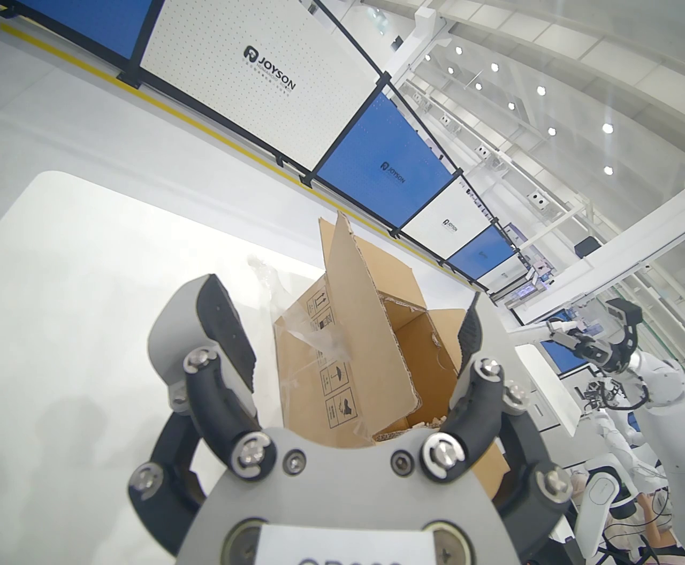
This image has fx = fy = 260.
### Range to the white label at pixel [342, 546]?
4.4 centimeters

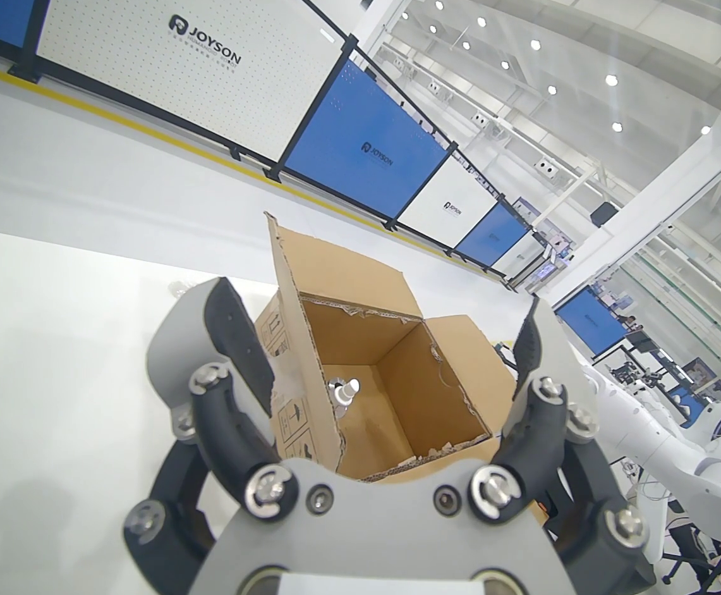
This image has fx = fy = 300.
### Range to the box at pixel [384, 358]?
62.3 centimeters

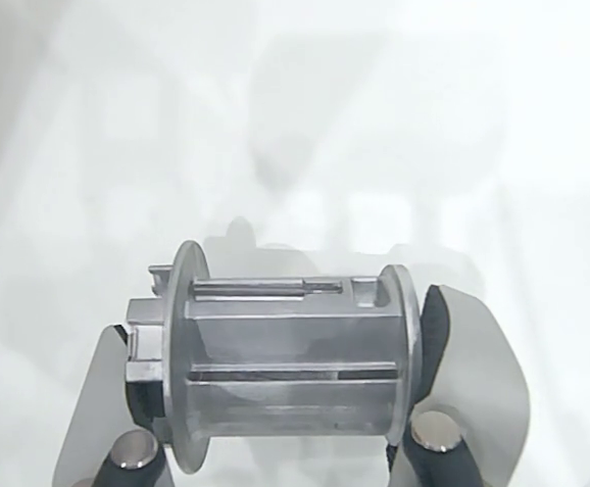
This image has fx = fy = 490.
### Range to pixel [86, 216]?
16.7 centimeters

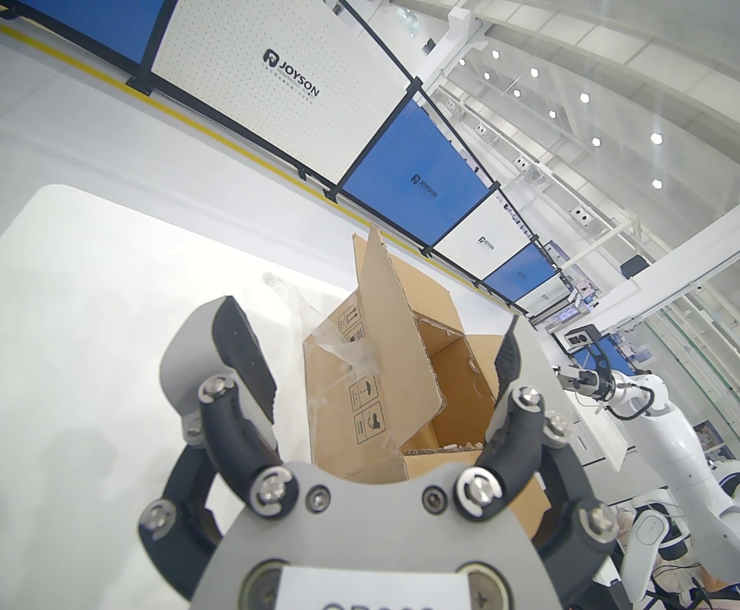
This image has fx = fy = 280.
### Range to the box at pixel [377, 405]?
31.1 centimeters

